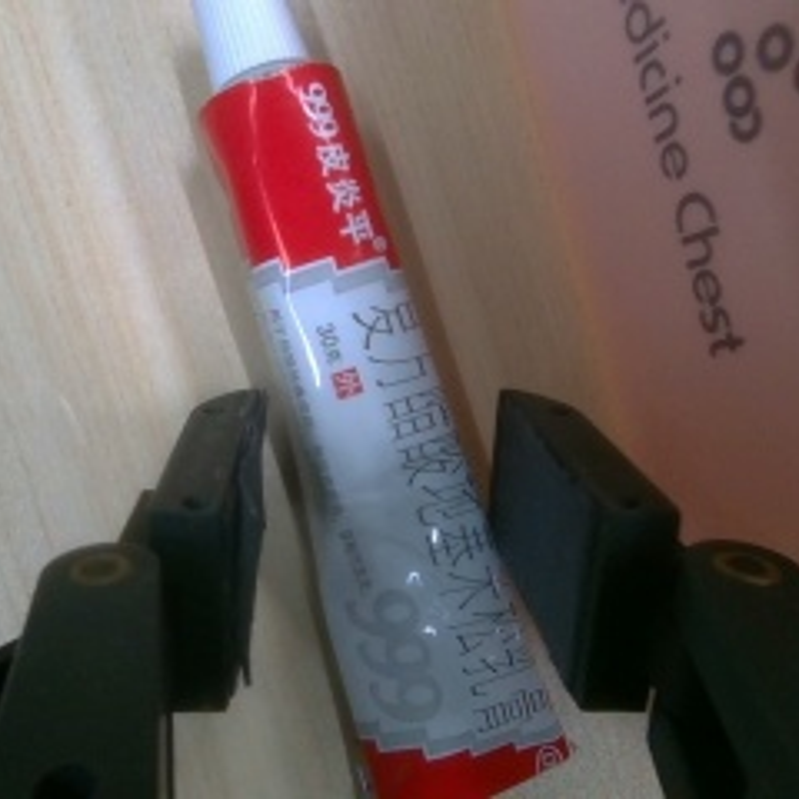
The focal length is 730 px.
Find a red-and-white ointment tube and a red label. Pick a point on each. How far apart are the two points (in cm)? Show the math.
Red-and-white ointment tube: at (444, 687), depth ≈ 10.3 cm
Red label: at (281, 128), depth ≈ 9.6 cm
Offset across the image ≈ 8.1 cm
Depth offset = 10.3 - 9.6 = 0.7 cm
Distance = √(offset across the image² + depth offset²) = √(8.1² + 0.7²) = 8.1 cm
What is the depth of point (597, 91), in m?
0.098
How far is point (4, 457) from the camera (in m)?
0.111
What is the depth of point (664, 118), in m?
0.087
